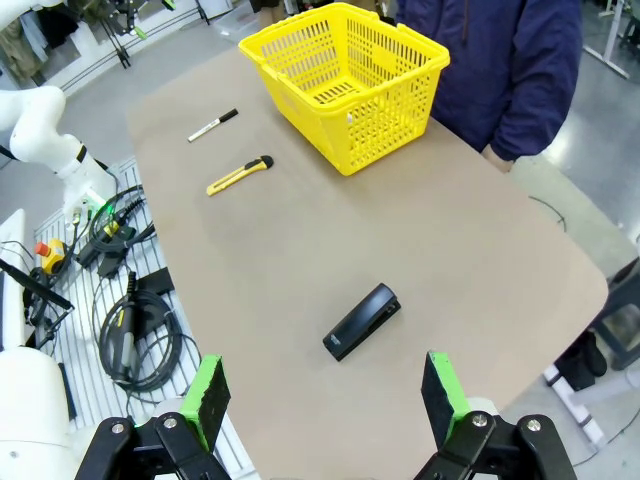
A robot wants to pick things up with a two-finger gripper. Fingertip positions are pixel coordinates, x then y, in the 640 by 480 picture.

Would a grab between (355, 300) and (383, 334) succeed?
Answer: Yes

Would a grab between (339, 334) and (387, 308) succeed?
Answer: No

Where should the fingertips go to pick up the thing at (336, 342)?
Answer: [[344, 305], [384, 338]]

